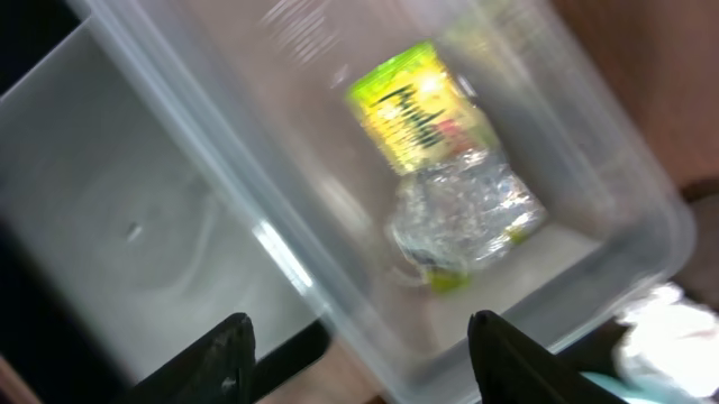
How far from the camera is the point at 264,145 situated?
236 millimetres

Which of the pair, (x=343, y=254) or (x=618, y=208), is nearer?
(x=618, y=208)

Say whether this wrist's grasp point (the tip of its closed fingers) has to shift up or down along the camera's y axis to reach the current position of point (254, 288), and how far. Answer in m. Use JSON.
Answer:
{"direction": "down", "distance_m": 0.025}

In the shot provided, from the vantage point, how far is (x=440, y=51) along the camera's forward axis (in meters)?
0.223

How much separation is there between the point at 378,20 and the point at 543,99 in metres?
0.113

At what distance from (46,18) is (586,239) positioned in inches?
13.63

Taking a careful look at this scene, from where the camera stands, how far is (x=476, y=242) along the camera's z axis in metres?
0.190

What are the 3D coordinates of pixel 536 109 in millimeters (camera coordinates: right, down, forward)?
(108, -58, 225)

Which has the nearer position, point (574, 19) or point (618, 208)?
point (618, 208)

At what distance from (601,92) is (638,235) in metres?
0.118

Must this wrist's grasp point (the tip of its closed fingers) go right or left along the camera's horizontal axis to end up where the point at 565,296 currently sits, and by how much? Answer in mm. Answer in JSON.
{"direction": "right", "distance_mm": 89}

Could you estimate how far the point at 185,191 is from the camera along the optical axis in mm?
242

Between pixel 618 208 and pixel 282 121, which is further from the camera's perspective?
pixel 282 121

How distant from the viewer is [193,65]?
0.770ft

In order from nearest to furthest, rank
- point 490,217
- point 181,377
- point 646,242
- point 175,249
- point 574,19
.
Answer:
point 181,377 → point 646,242 → point 490,217 → point 574,19 → point 175,249

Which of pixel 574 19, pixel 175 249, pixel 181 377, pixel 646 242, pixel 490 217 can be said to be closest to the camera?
pixel 181 377

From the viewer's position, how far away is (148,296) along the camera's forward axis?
9.90 inches

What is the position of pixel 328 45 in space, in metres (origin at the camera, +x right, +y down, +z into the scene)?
(-0.021, -0.099, 0.228)

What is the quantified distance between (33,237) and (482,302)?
303 mm

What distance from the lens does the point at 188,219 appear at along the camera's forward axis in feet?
0.801

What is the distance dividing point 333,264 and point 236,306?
7.3cm

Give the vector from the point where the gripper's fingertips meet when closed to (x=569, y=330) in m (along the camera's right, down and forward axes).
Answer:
(0.081, 0.016, 0.045)

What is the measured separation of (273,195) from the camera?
0.784 feet

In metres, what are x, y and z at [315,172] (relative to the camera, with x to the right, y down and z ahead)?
(-0.030, -0.020, 0.236)

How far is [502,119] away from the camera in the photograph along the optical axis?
0.226m

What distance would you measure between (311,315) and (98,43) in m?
0.229

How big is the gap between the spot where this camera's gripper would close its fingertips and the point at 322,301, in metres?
0.154
